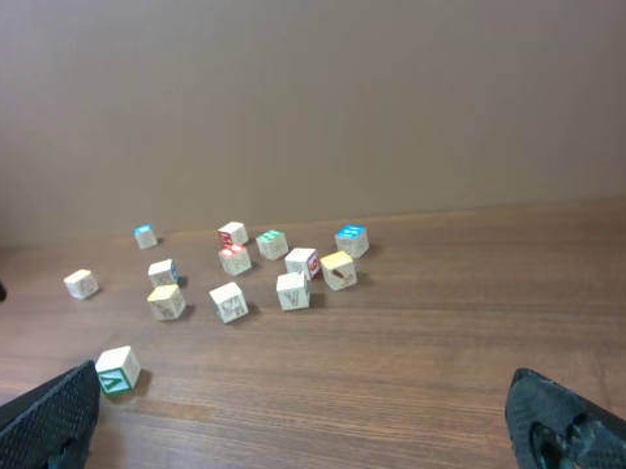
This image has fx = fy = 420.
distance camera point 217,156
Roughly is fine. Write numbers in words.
Twenty-six inches

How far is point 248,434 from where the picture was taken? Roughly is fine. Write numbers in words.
Thirteen inches

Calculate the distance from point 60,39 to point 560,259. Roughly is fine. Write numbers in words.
Thirty inches

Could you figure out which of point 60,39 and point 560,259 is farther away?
Point 60,39

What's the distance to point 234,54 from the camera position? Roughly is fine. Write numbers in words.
Twenty-three inches

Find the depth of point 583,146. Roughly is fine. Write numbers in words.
Twenty inches

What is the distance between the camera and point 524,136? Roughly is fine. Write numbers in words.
Twenty-one inches

